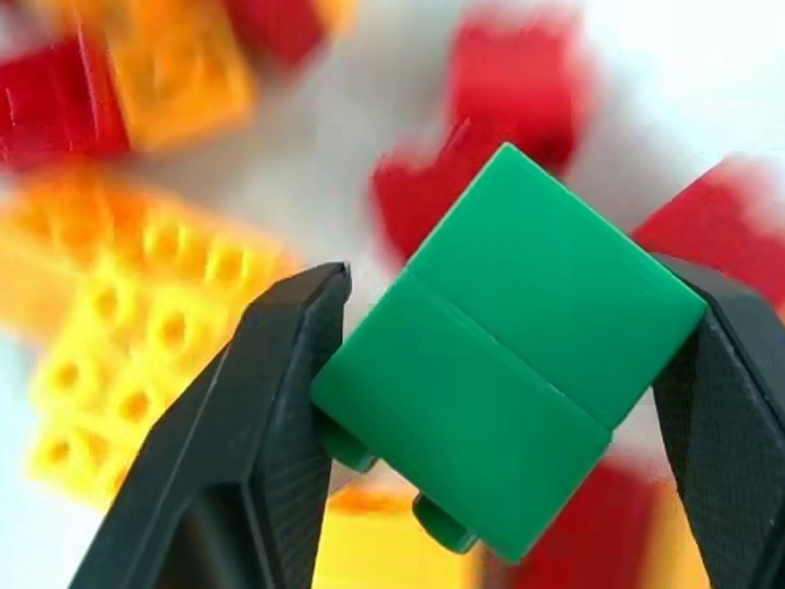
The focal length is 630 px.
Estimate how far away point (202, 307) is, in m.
0.126
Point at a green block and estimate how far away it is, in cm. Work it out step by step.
Position in the image: (509, 346)
Endpoints: (409, 480), (610, 226)
Size in the image = sqrt((610 - 409)^2 + (480 - 226)^2) = 324 px
True size: about 4.0 cm
Depth = focal length * true size / size in the image = 630 * 4.0 / 324 = 7.8 cm
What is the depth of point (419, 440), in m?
0.076
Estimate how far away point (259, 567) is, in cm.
6.2
